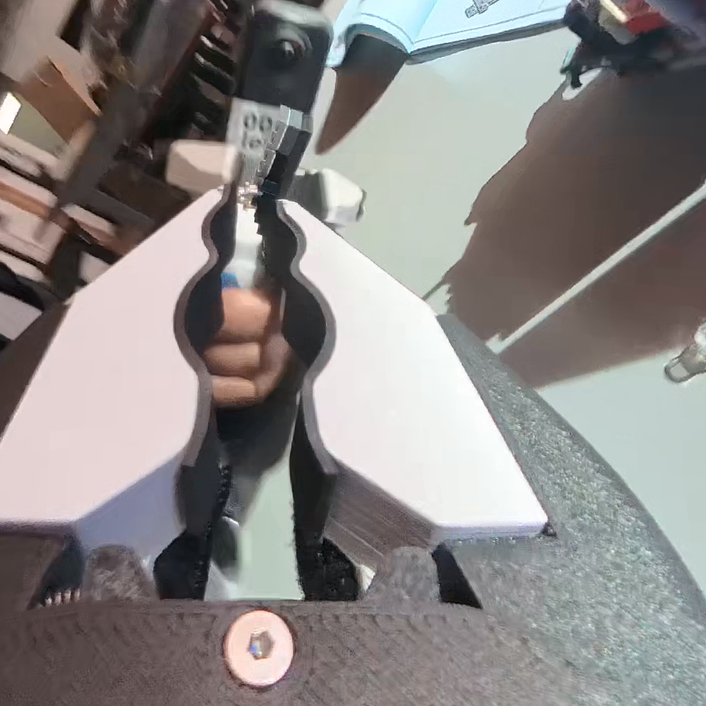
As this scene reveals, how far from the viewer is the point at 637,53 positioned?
0.574 ft

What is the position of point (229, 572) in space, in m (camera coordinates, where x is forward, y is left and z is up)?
(0.283, 0.061, -0.098)

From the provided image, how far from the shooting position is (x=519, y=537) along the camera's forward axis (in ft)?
0.239

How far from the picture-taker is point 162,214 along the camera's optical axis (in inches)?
96.35

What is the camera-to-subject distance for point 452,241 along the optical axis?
0.794ft

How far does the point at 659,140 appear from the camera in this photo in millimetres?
183

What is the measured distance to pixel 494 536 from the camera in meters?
0.072

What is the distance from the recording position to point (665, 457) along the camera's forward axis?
0.155 metres

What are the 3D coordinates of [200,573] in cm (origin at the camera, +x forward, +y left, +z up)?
(25.6, 6.8, -9.0)

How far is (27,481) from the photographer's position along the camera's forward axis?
0.066 meters

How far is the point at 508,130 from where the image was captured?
238 millimetres

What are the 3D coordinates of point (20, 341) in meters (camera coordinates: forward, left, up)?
(0.081, 0.051, 0.002)
